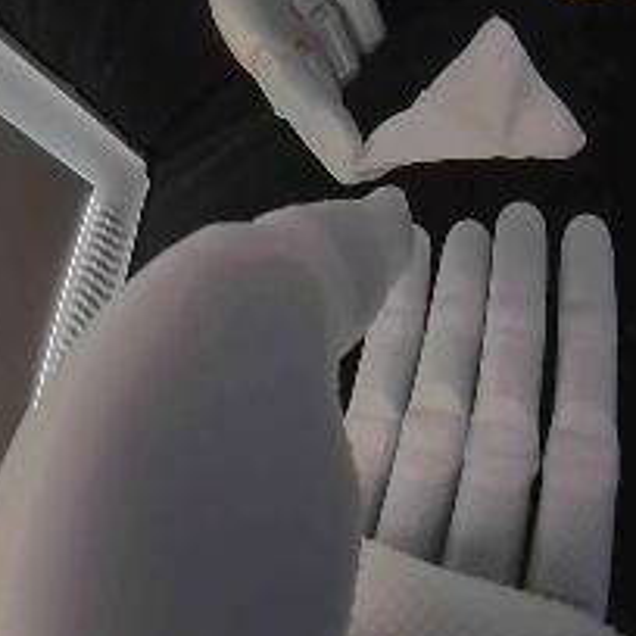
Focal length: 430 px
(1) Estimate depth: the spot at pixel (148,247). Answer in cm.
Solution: 141.4
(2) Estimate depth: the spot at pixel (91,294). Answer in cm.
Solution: 133.0
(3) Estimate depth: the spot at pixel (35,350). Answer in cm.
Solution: 115.9
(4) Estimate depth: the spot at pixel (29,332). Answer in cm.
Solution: 114.9
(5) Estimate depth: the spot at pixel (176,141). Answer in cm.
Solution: 149.5
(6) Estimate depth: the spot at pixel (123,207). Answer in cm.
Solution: 145.9
